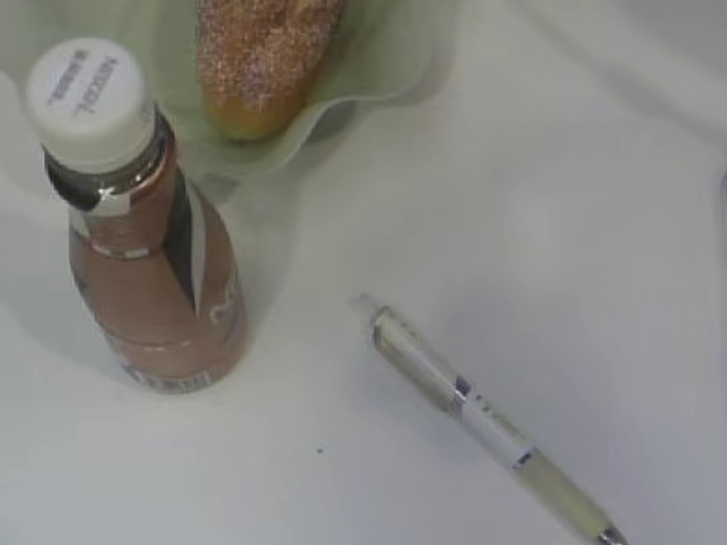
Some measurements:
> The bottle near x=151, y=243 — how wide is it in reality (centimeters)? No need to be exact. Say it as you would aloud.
Four centimetres
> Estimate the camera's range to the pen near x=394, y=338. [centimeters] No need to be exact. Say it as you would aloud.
Thirty-seven centimetres
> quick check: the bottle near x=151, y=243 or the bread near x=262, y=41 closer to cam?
The bottle
